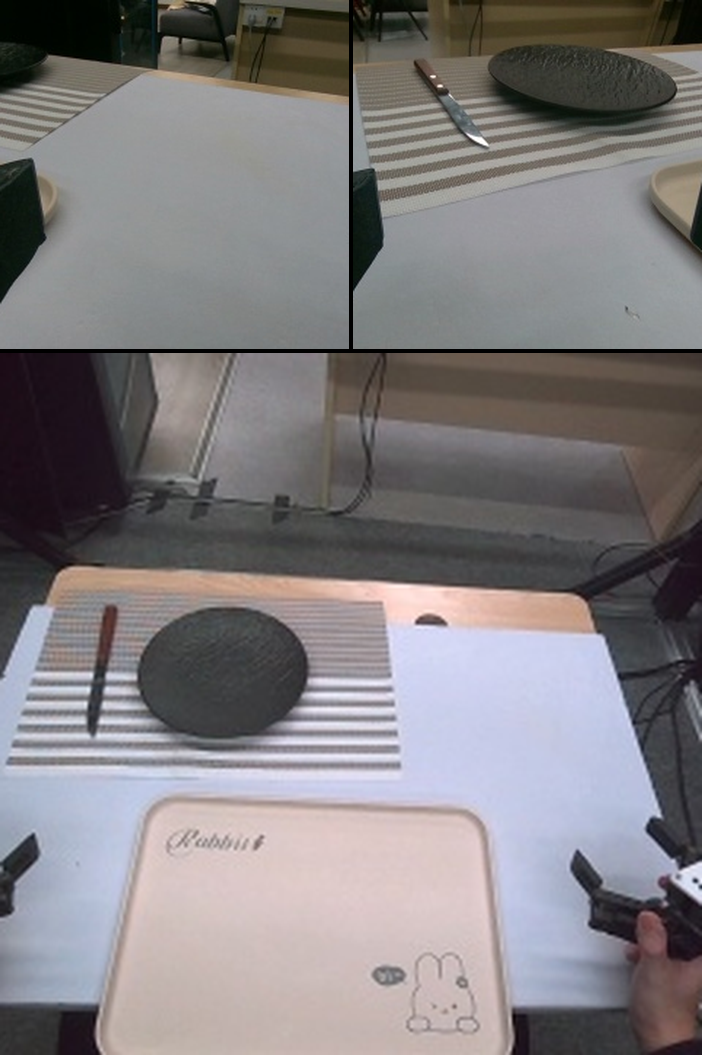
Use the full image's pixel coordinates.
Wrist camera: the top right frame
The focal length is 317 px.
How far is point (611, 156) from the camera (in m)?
0.259
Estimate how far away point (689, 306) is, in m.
0.155
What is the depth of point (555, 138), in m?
0.279
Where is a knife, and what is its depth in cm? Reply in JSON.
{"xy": [450, 105], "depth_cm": 30.9}
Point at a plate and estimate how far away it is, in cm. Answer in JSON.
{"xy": [581, 77], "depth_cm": 38.3}
